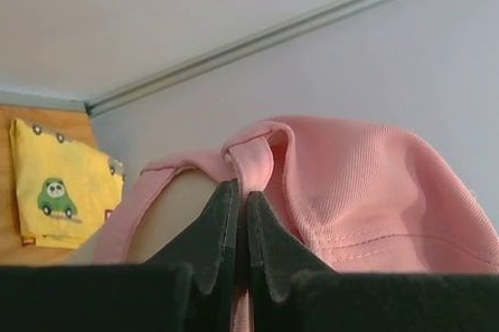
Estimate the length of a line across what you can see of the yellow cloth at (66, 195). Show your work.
Physical span ≈ 18.1 cm
Endpoints: (66, 136), (66, 247)
Span in the image = 247 - 136 = 111 px
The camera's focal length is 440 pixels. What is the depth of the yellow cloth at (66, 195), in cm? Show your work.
Distance = focal length × physical span / span in the image = 440 × 18.1 / 111 = 71.7 cm
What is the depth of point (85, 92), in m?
0.827
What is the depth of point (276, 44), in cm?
83.1
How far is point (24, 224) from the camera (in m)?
0.582
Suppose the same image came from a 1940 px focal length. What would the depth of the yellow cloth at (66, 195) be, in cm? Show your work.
Distance = focal length × physical span / span in the image = 1940 × 18.1 / 111 = 316.3 cm
